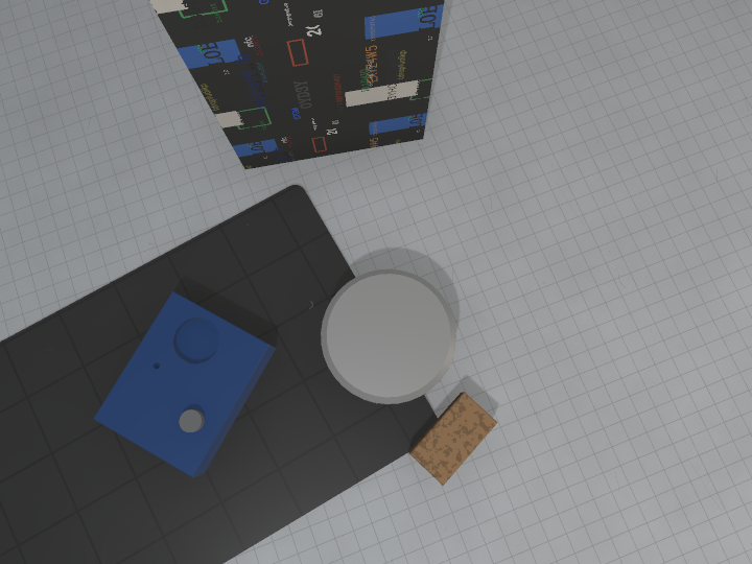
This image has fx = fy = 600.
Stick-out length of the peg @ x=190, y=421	6 mm
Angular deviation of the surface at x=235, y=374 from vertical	90 degrees
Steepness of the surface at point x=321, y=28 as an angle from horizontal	90 degrees
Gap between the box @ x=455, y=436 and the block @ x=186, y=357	110 mm
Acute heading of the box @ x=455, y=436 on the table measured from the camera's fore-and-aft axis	45 degrees
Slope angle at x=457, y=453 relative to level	0 degrees
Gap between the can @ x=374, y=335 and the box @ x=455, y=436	16 mm
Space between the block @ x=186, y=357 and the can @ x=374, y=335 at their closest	33 mm
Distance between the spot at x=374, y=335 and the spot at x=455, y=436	81 mm
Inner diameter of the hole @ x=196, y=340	30 mm
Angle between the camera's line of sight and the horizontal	78 degrees
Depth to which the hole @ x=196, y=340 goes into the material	5 mm
